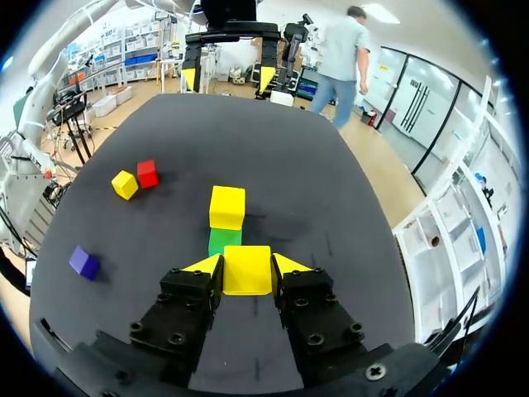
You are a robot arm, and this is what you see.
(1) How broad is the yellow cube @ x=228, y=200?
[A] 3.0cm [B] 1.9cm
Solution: [A] 3.0cm
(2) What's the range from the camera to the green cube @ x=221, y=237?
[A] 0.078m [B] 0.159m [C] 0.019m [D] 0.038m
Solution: [B] 0.159m
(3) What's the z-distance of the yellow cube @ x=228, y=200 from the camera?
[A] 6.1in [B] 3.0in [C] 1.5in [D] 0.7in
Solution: [A] 6.1in
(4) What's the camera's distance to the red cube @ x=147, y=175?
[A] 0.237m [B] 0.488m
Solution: [A] 0.237m
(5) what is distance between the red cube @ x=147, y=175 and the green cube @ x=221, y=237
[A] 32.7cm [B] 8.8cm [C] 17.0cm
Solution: [C] 17.0cm
